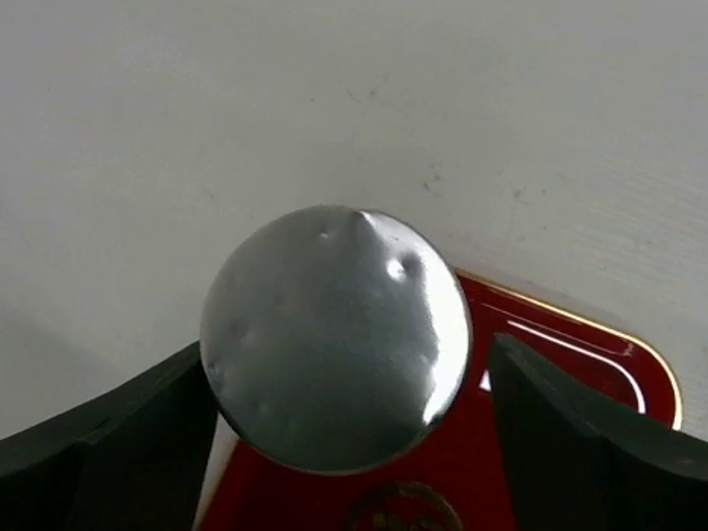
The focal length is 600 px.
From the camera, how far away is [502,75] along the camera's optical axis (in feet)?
1.02

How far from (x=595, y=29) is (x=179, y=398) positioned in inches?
11.62

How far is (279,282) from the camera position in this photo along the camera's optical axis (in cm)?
12.9

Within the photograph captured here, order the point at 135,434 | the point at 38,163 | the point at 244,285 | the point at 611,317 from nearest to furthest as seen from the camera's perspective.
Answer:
the point at 135,434 → the point at 244,285 → the point at 611,317 → the point at 38,163

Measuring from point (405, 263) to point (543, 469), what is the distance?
0.05 meters

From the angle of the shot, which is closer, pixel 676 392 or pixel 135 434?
pixel 135 434

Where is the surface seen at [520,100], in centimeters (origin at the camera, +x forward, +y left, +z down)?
(30.6, -8.6, -8.5)

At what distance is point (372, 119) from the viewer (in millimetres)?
311

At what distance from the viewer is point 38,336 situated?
296 mm

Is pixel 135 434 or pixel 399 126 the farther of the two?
pixel 399 126

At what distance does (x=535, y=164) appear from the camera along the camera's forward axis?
0.969 ft

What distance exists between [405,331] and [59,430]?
0.07 m

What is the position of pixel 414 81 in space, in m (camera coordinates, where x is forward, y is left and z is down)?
(0.315, -0.032, -0.097)

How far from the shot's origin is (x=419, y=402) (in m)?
0.12

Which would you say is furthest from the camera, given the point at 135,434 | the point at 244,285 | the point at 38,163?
the point at 38,163

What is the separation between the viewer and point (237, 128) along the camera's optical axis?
1.043 ft

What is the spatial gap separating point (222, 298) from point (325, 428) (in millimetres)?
36

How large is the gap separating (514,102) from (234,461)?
0.732ft

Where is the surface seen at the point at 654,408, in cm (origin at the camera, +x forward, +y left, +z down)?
(24.7, -12.7, 6.1)

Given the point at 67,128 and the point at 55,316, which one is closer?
the point at 55,316

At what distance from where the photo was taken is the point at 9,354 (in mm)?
295

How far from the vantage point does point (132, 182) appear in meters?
0.32

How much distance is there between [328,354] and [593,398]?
5.3cm
